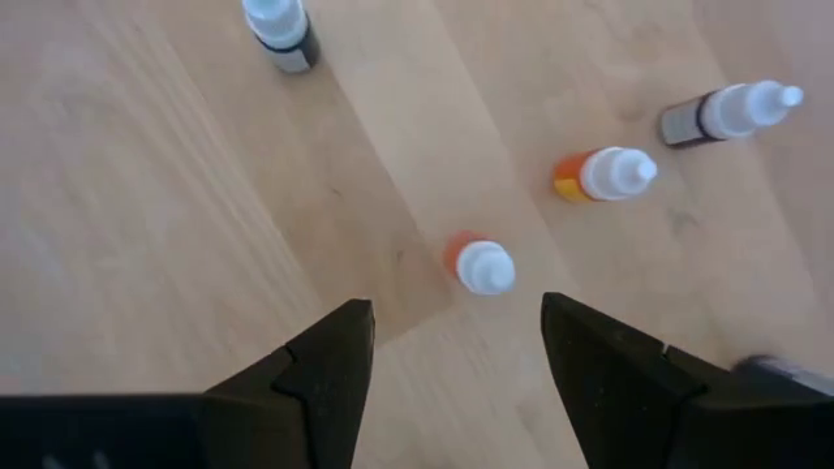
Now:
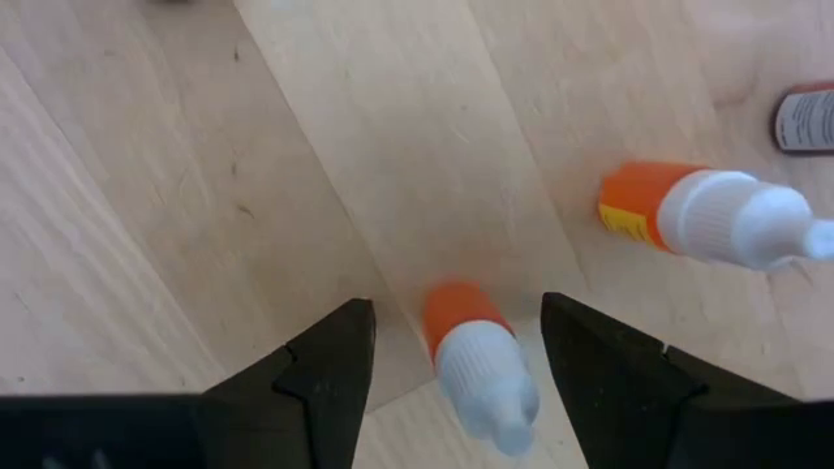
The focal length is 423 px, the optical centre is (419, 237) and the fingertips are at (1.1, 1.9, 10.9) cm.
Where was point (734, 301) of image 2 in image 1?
[654, 245]
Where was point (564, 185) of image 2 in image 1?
[531, 171]
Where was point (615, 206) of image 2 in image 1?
[560, 178]
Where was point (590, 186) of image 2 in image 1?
[547, 171]
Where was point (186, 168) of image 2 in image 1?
[301, 166]
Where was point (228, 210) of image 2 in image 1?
[325, 192]
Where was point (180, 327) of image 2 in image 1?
[292, 269]
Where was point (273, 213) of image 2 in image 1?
[353, 194]
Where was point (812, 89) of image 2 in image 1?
[679, 105]
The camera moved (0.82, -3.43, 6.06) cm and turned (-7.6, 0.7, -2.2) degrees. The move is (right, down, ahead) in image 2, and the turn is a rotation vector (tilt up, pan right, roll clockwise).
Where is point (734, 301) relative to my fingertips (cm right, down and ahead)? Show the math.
Same point in image 1: (654, 245)
Lens distortion: small
Without the rotation = (654, 245) rotated by (7.6, -0.7, 2.2) degrees = (649, 198)
Disparity in y = 198 − 301 = -103 px
Pixels from centre = 198 − 237 = -39 px
Depth = (focal length × move down − pixels from centre × move ahead) / disparity = (423 × (-3.43) − (-39) × 6.06) / (-103) = (-1450.89 − (-236.34)) / (-103) = -1214.55 / (-103) = 11.8 cm
Right of the camera = (x − centre x) × depth / focal length = (734 − 419) × 11.8 / 423 = 8.8 cm
Down from the camera = (y − centre y) × depth / focal length = (301 − 237) × 11.8 / 423 = 1.8 cm
Offset = (right, down, depth) − fingertips = (8.8, 1.8, 11.8) − (1.1, 1.9, 10.9) = (7.7, -0.1, 0.9) cm
If I closed now, would that point be between the fingertips? no
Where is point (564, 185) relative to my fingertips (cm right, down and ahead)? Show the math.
Same point in image 1: (531, 171)
Lens distortion: small
Without the rotation = (531, 171) rotated by (7.6, -0.7, 2.2) degrees = (532, 117)
Disparity in y = 117 − 185 = -68 px
Pixels from centre = 117 − 237 = -120 px
Depth = (focal length × move down − pixels from centre × move ahead) / disparity = (423 × (-3.43) − (-120) × 6.06) / (-68) = (-1450.89 − (-727.2)) / (-68) = -723.69 / (-68) = 10.6 cm
Right of the camera = (x − centre x) × depth / focal length = (564 − 419) × 10.6 / 423 = 3.6 cm
Down from the camera = (y − centre y) × depth / focal length = (185 − 237) × 10.6 / 423 = -1.3 cm
Offset = (right, down, depth) − fingertips = (3.6, -1.3, 10.6) − (1.1, 1.9, 10.9) = (2.5, -3.2, -0.3) cm
If I closed now, would that point be between the fingertips? no
